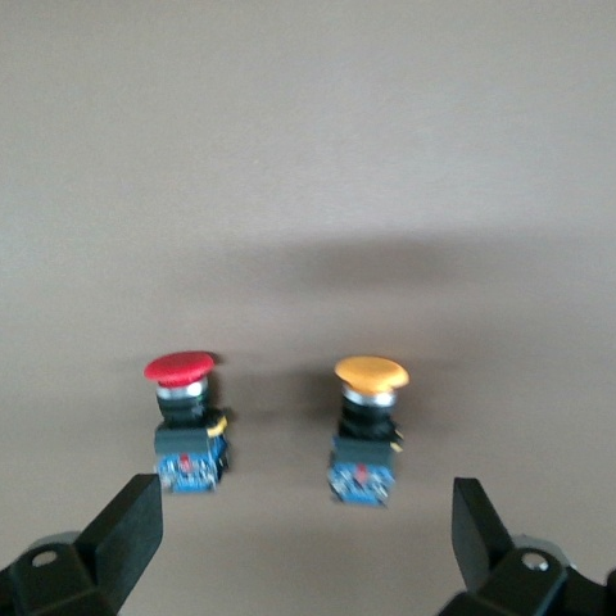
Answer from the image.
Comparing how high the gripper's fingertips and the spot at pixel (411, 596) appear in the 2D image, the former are higher.
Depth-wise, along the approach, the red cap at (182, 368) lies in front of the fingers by 5 inches.
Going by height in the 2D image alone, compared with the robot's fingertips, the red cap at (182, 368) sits higher.
